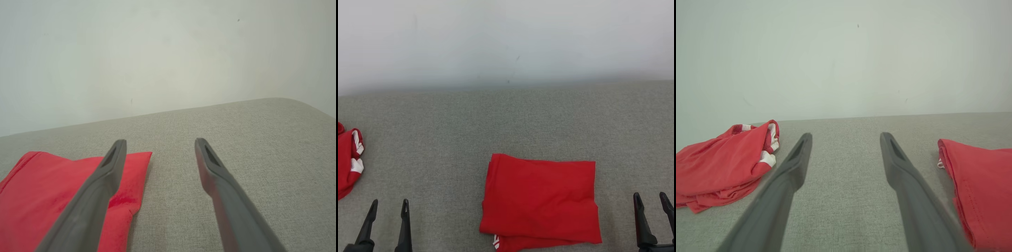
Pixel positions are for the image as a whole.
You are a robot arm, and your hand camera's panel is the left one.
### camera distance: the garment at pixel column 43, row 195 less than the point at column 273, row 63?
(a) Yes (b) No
a

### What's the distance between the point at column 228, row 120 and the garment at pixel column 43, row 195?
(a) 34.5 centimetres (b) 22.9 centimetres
a

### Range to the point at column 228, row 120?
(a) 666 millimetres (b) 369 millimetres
b

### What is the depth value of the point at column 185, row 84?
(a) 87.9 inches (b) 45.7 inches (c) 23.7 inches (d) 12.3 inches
c

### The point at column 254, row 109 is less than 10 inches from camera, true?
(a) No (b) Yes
a

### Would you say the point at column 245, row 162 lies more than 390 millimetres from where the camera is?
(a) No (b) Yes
a

